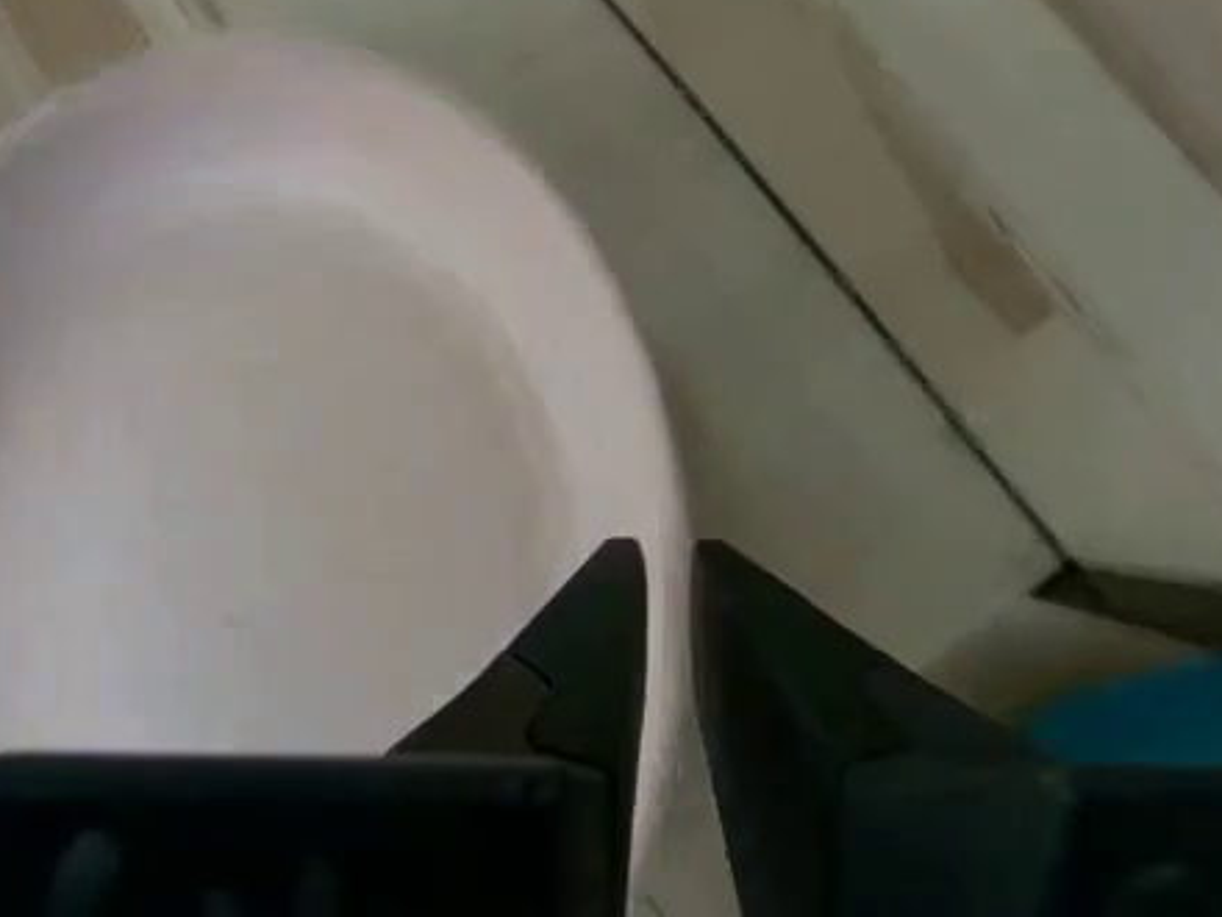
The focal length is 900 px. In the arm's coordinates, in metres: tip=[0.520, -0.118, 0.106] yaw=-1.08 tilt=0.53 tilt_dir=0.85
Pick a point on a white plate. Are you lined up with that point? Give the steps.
White plate: pixel (229, 440)
Where the gripper would land: (729, 568)
Error right in the picture: about -0.093 m
Error up in the picture: about 0.026 m
Picture right, in the arm's axes = (cos(yaw), sin(yaw)) = (cos(-1.08), sin(-1.08)) = (0.471, -0.882)
Picture up, in the arm's axes = (-sin(yaw), cos(yaw)) = (0.882, 0.471)
Move = error right * picture right + error up * picture up = -0.093 * (0.471, -0.882) + 0.026 * (0.882, 0.471) = (-0.021, 0.094) m
New position = tip + move = (0.520, -0.118) + (-0.021, 0.094) = (0.499, -0.024) m
Distance to move = sqrt((-0.021)^2 + 0.094^2) = 0.096 m
Lined up (within 0.02 m)? 0.096 >= 0.02, so no
